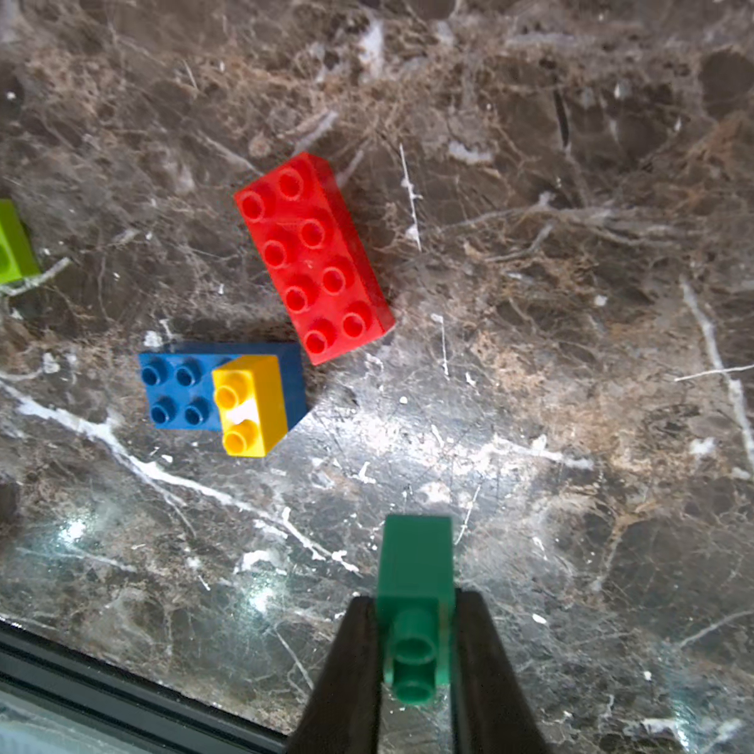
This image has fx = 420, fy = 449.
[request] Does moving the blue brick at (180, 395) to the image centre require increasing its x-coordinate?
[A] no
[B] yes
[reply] [B] yes
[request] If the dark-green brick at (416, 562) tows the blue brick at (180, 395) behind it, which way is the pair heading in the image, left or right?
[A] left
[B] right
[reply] [B] right
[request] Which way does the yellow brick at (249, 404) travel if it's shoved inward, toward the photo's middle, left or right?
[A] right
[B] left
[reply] [A] right
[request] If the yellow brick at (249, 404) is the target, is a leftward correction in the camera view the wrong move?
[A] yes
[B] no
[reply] [B] no
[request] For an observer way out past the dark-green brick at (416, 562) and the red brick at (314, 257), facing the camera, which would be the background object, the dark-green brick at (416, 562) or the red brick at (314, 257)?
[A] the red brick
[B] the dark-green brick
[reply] [B] the dark-green brick
